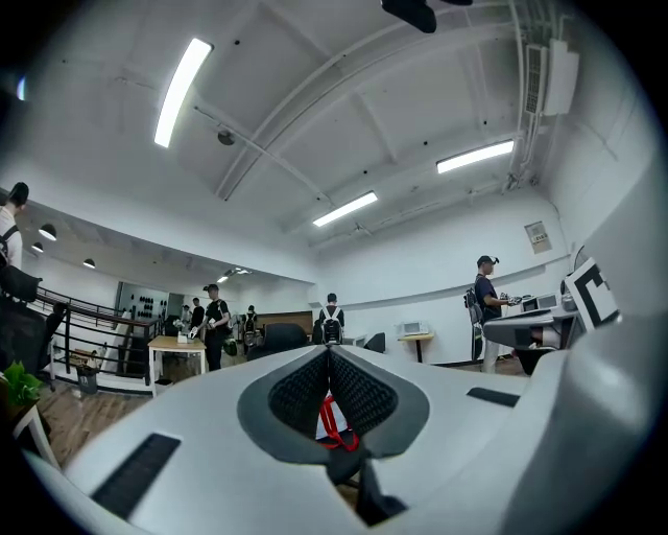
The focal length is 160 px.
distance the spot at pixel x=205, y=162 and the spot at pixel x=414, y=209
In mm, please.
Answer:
around 3922 millimeters
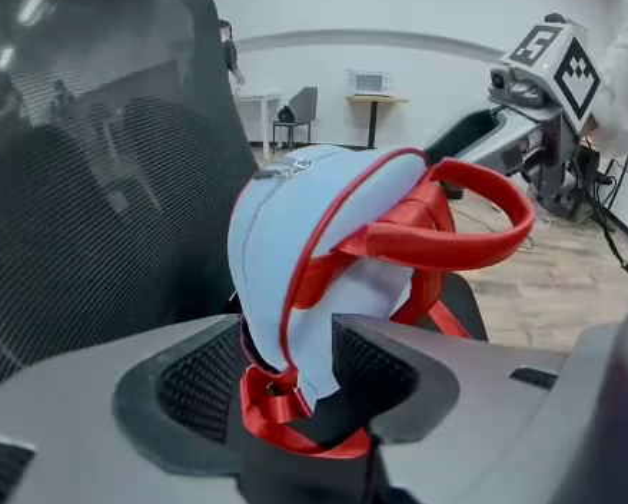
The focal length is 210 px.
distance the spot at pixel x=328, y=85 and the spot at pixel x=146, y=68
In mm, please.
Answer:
around 2719 millimeters
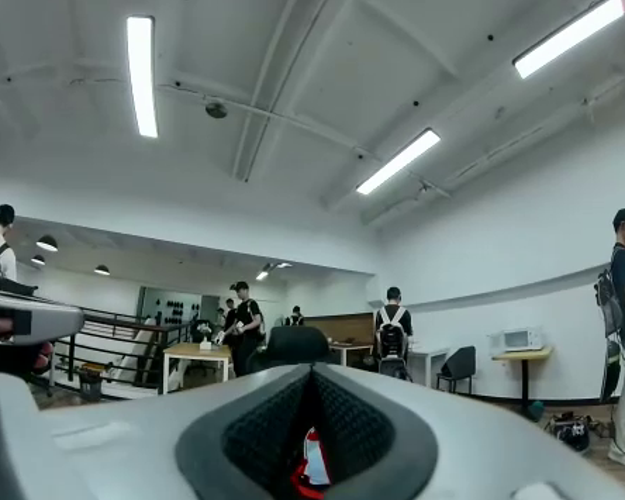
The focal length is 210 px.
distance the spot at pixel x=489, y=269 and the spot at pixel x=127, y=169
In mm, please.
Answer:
around 5367 millimeters
